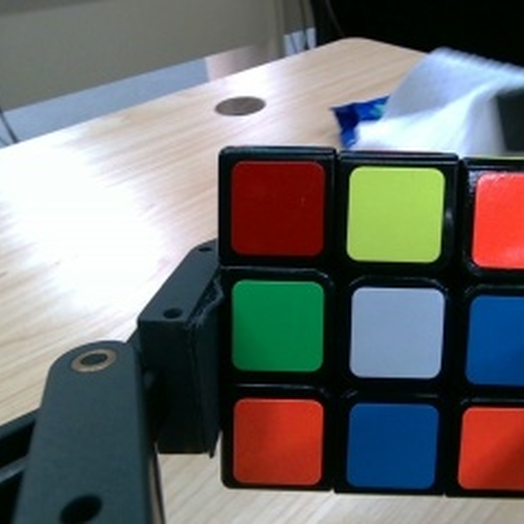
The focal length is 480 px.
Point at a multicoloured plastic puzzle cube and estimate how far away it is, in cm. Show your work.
Pixel: (398, 252)
Edge pixels: (384, 492), (400, 154)
Apparent size = √((400 − 384)² + (492 − 154)²) = 338 px
Physical size ≈ 6.1 cm
Distance from the camera = focal length × physical size / apparent size = 480 × 6.1 / 338 = 8.7 cm
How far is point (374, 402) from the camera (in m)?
0.084
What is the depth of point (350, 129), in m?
0.376
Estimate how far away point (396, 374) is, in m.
0.083
